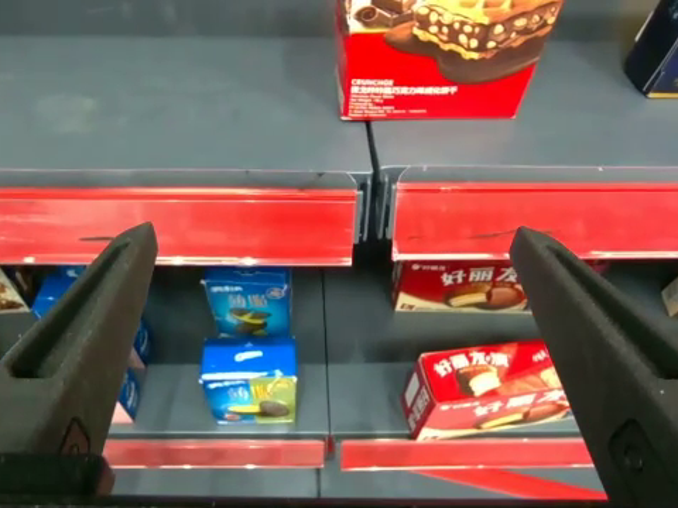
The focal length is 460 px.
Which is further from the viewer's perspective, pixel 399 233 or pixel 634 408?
pixel 399 233

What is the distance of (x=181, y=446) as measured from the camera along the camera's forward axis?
0.561 metres

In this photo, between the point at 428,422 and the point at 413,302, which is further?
the point at 413,302

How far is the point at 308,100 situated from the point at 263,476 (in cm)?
51.6

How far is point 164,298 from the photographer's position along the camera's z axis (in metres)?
0.659

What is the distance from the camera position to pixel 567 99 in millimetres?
273

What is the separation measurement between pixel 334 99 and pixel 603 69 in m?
0.170

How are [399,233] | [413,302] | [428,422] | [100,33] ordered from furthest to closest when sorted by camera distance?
1. [413,302]
2. [428,422]
3. [100,33]
4. [399,233]

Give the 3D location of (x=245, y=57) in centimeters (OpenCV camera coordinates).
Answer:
(-6.2, -13.0, 30.0)

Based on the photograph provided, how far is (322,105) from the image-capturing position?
26.6 centimetres

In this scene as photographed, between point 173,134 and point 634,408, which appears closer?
point 634,408

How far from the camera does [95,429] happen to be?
83 mm

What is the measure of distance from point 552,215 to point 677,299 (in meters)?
0.579

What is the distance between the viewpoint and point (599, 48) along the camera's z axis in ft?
1.024

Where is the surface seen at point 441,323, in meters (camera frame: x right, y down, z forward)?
(0.146, 0.101, 0.679)

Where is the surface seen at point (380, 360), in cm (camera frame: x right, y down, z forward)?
(5.6, 14.7, 63.9)

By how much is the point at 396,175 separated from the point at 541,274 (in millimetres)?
126

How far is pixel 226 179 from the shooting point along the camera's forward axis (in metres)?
0.225

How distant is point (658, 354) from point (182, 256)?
0.205m

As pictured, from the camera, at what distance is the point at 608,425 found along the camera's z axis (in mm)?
89

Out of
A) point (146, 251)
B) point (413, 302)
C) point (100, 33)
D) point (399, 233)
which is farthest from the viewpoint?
point (413, 302)

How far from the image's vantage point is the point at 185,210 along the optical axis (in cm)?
22.4

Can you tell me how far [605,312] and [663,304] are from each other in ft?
2.407
